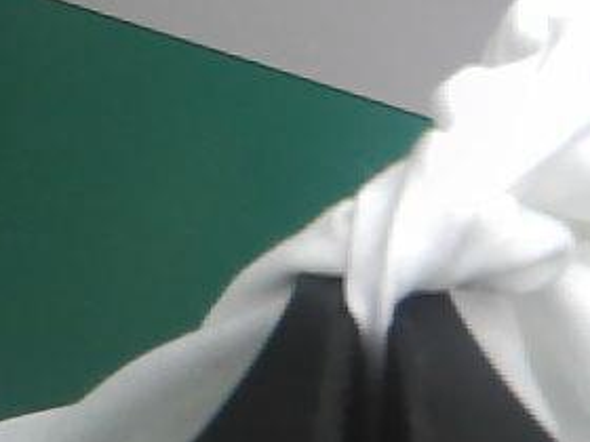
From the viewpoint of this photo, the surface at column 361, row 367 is 108 mm away.
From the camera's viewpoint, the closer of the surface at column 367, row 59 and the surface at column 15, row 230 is the surface at column 15, row 230.
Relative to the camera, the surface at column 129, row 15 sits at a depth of 1878 mm.
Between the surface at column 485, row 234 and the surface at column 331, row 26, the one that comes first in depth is the surface at column 485, row 234.
